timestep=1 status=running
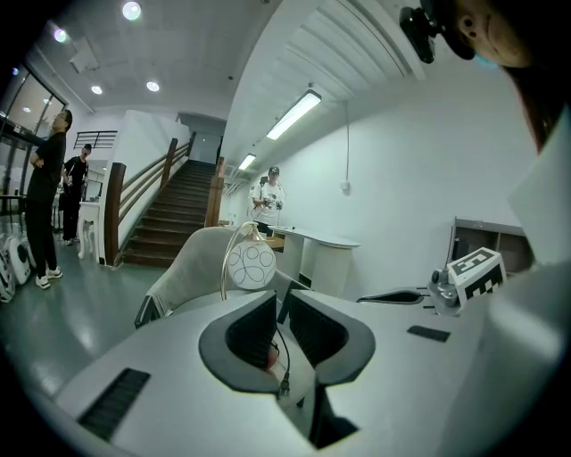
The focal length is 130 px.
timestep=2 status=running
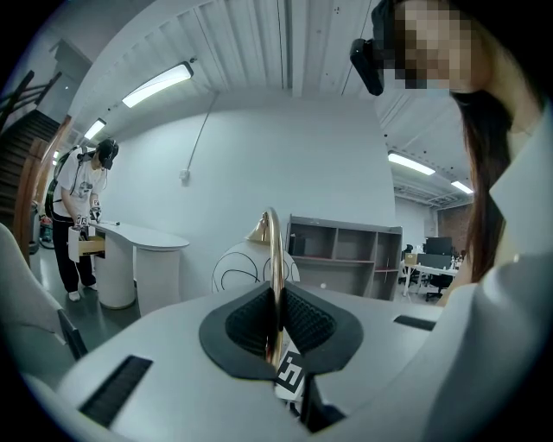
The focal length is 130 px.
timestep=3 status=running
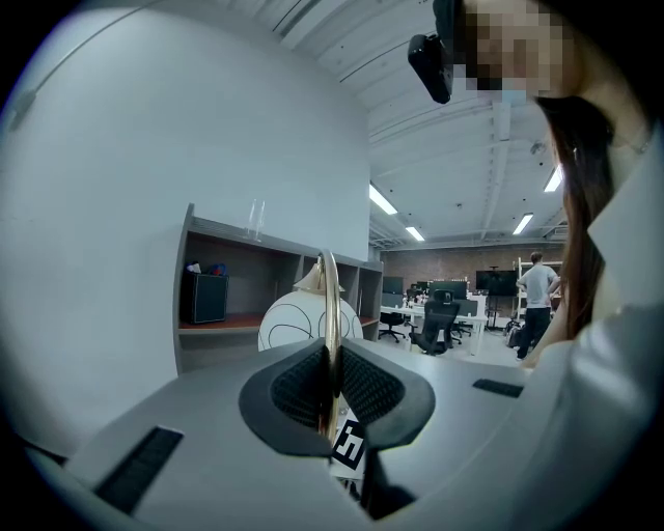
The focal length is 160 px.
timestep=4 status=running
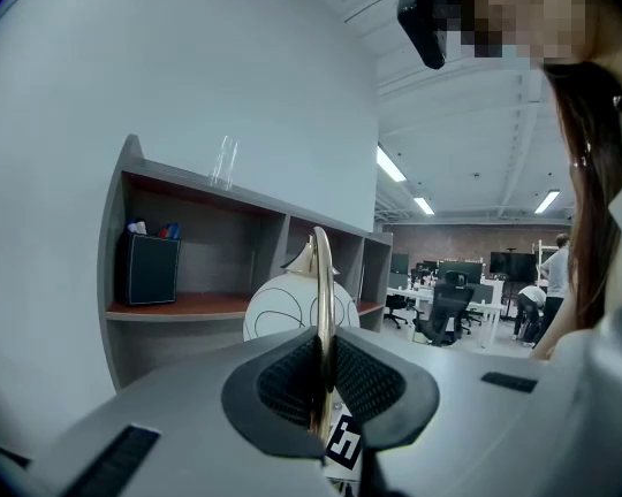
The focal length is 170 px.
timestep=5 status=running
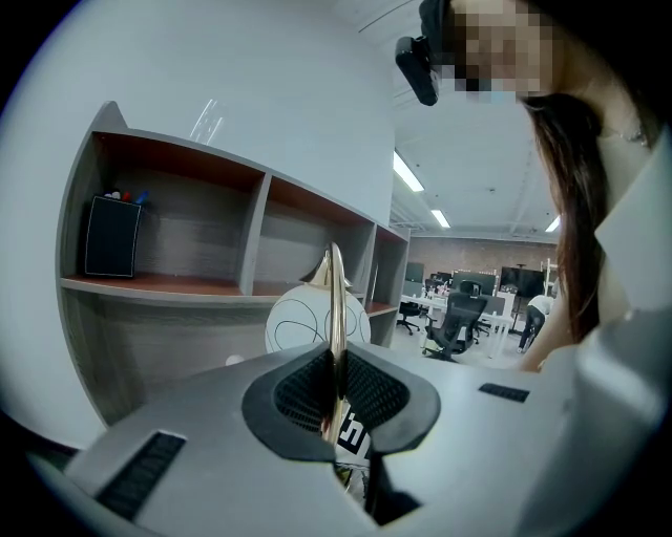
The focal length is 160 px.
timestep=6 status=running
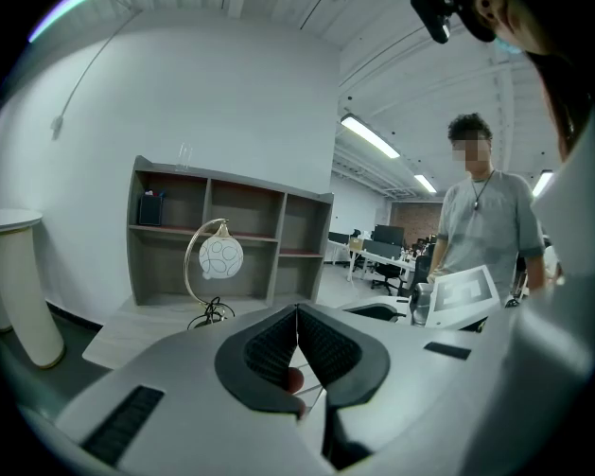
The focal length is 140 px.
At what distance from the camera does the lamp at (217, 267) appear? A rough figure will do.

1 foot.

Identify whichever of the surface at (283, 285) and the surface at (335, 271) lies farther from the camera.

The surface at (335, 271).

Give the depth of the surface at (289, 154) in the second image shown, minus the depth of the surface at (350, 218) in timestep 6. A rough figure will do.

-10 feet.

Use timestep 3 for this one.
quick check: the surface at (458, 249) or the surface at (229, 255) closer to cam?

The surface at (229, 255).

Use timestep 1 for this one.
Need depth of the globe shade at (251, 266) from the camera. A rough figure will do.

1 foot.

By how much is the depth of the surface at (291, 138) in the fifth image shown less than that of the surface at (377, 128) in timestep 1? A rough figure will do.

2 feet.

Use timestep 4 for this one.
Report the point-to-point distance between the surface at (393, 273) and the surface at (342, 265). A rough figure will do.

8 feet.

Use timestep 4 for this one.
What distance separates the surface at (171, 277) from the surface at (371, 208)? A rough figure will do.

3 feet.

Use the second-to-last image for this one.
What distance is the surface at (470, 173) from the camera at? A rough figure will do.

6 feet.

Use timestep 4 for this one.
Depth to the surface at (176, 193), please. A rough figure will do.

1 foot.

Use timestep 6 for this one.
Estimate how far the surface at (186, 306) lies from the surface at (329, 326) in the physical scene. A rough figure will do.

2 feet.

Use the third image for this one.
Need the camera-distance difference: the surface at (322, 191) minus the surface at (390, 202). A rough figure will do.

-5 feet.

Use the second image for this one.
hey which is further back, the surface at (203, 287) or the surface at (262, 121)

The surface at (262, 121).

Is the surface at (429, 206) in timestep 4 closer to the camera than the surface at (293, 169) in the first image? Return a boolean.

False

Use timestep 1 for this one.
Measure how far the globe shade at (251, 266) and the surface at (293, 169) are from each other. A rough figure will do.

8 feet.

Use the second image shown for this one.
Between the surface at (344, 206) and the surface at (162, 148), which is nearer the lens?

The surface at (344, 206).

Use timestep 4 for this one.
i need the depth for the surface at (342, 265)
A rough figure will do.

2 feet.

